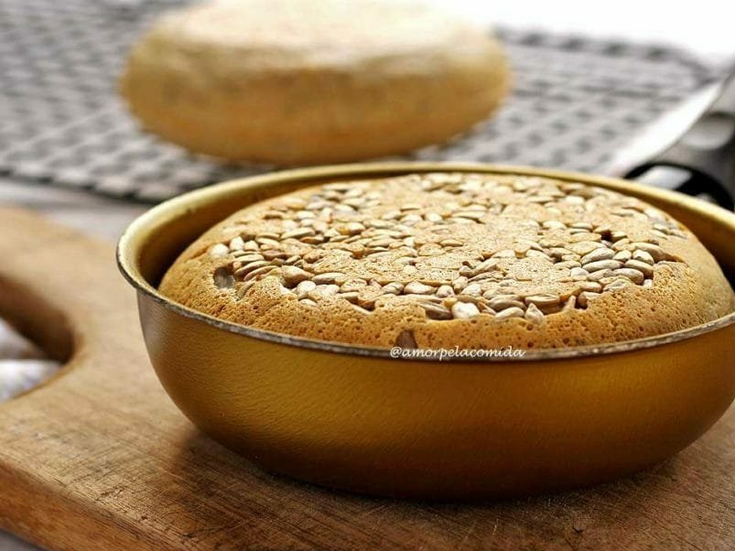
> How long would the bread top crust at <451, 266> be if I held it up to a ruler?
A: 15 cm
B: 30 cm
A
